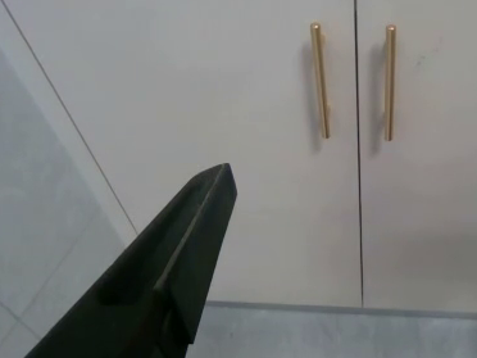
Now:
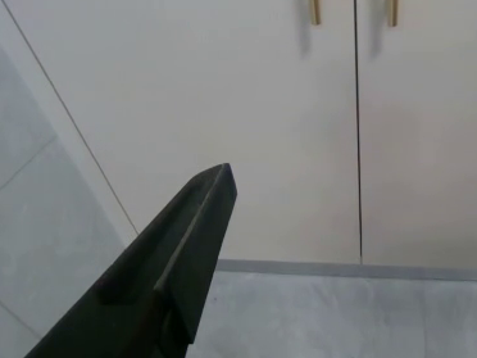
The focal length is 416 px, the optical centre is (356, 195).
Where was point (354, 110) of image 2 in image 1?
[357, 192]
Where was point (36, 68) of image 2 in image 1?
[87, 158]
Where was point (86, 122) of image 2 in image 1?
[127, 197]
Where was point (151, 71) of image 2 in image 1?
[185, 161]
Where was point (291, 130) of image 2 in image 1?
[303, 206]
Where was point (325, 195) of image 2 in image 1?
[331, 254]
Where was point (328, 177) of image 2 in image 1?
[334, 241]
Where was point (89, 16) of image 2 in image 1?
[135, 122]
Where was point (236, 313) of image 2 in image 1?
[251, 348]
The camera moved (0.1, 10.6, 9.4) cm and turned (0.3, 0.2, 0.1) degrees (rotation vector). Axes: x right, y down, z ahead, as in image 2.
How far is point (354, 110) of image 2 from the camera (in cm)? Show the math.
Same point in image 1: (357, 192)
Lens distortion: small
Corrected for the turn = (357, 192) rotated by (-0.3, -0.2, -0.1) degrees = (356, 194)
Disparity in y = 194 - 110 = 84 px
Pixels from centre = 194 - 195 = -1 px
Depth = (focal length * move down - pixels from centre * move ahead) / disparity = (416 * 10.6 - (-1) * 9.4) / 84 = (4409.6 - (-9.4)) / 84 = 4419 / 84 = 52.6 cm
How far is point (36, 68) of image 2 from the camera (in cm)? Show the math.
Same point in image 1: (87, 158)
Lens distortion: too large to triangulate
Estimated depth: about 50.5 cm
